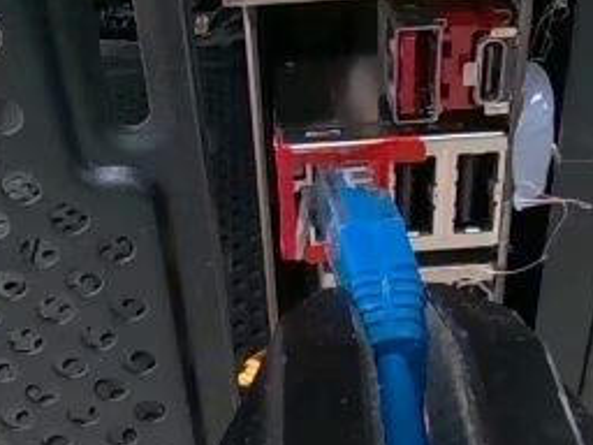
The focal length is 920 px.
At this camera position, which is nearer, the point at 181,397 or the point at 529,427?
the point at 529,427

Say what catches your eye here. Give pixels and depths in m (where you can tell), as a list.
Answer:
- blue ethernet cable (378,286)
- red-framed port (323,186): 0.127 m

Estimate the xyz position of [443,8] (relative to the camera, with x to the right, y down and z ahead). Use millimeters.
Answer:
(19, -28, 119)

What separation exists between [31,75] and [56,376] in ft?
0.17

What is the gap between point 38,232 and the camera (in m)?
0.12

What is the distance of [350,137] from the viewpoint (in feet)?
0.42

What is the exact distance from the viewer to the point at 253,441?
6.9 cm

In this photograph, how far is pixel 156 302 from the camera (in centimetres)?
13.3

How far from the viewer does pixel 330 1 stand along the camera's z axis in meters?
0.12

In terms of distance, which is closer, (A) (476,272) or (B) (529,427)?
(B) (529,427)

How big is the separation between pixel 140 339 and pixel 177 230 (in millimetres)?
20

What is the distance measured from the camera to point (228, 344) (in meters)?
0.14

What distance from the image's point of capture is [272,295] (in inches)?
5.51

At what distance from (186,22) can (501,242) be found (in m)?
0.06

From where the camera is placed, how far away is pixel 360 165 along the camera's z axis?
12.9 centimetres

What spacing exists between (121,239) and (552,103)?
62 millimetres

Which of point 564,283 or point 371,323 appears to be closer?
point 371,323

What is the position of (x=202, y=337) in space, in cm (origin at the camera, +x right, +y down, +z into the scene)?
(-1.4, 1.7, 13.9)
